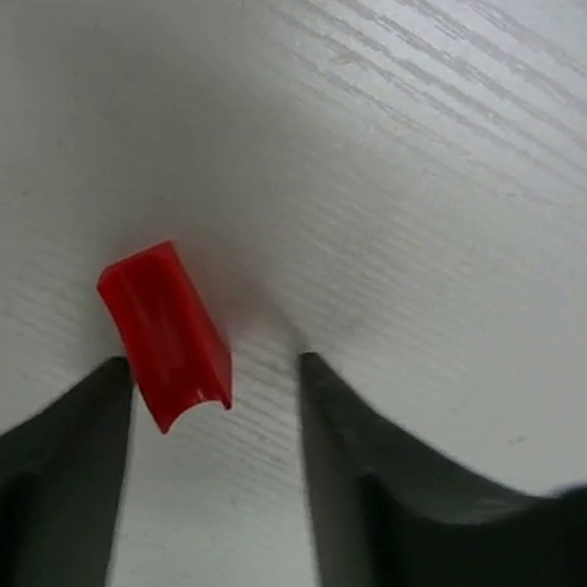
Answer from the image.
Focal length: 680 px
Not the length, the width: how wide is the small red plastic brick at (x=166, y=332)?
0.019 metres
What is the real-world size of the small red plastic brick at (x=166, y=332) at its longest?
0.034 metres
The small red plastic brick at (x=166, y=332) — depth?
0.140 metres
